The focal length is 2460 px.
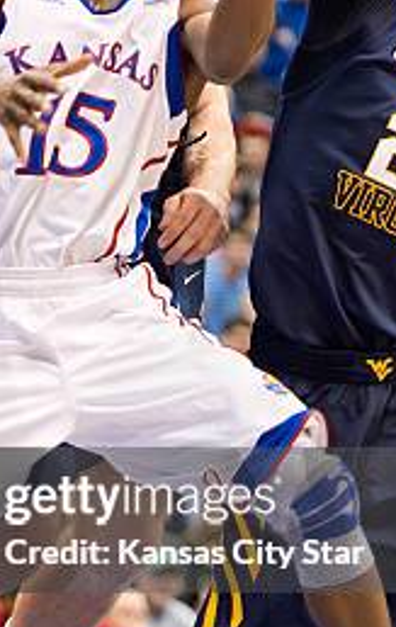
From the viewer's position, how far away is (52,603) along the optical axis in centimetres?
637

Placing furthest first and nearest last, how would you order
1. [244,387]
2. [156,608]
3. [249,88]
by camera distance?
[249,88] > [156,608] > [244,387]

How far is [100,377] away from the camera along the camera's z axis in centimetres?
559

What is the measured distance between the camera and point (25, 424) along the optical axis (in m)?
5.53

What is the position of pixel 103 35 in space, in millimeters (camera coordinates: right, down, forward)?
(-221, -649, 5724)

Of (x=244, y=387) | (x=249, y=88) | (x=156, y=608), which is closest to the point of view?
(x=244, y=387)

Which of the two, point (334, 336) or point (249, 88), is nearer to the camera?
point (334, 336)

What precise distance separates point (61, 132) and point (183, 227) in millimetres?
426

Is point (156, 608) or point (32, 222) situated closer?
point (32, 222)

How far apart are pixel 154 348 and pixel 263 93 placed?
13.4m

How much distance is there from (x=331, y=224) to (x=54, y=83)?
4.78 ft

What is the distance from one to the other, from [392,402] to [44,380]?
3.65 ft

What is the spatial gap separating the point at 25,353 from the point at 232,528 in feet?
3.17

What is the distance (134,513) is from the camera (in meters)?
6.19

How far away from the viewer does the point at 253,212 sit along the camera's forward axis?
15559mm

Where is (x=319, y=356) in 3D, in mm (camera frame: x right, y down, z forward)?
(312, 109, 6345)

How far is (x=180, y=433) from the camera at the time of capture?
5609 millimetres

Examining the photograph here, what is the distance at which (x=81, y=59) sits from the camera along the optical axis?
5314 millimetres

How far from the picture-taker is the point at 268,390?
563 cm

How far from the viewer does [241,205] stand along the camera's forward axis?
16.1 meters

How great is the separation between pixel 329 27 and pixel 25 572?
1622 mm

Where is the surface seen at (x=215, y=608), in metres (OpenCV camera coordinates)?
(0.04, 0.77, 6.42)

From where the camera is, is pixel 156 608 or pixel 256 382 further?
pixel 156 608
